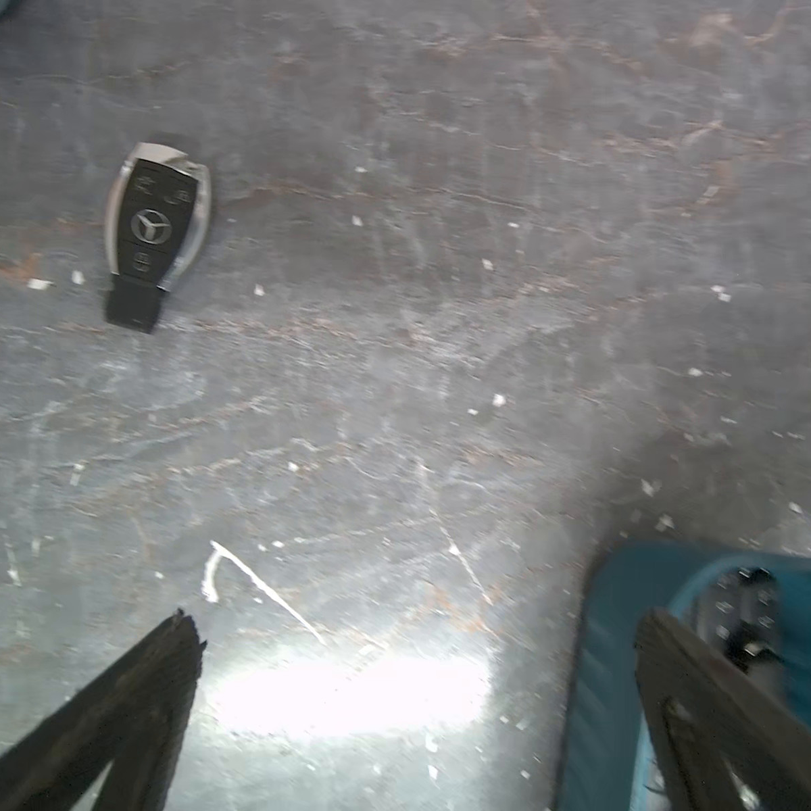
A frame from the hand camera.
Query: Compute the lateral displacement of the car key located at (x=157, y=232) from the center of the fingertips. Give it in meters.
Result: Roughly 0.109 meters to the left for the car key located at (x=157, y=232).
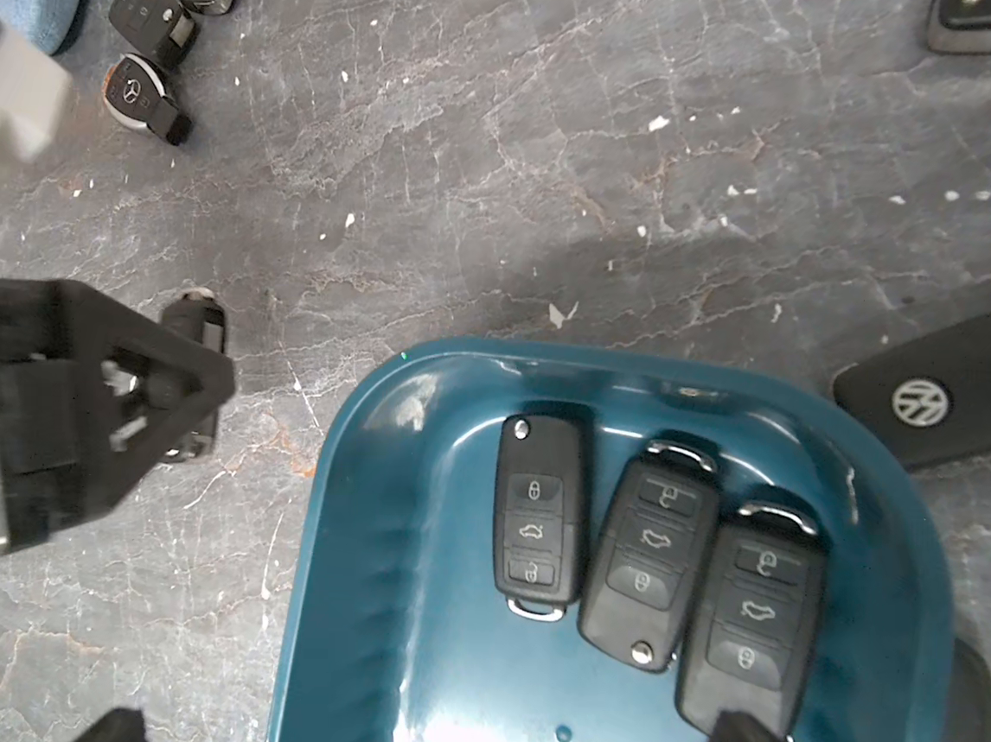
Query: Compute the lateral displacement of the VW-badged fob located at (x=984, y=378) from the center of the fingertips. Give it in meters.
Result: Roughly 0.150 meters to the right for the VW-badged fob located at (x=984, y=378).
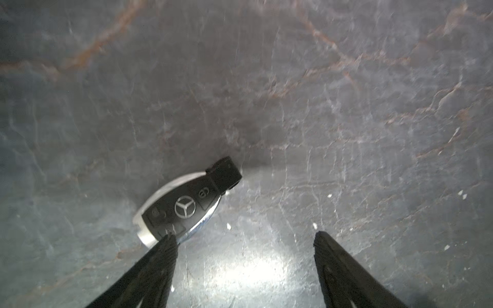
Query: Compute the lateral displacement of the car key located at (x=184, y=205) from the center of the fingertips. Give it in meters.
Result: Roughly 0.039 meters to the left for the car key located at (x=184, y=205).
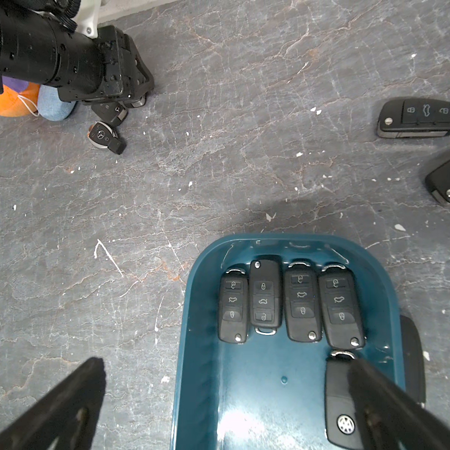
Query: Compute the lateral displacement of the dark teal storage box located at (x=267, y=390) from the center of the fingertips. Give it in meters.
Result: Roughly 0.035 meters to the right for the dark teal storage box located at (x=267, y=390).
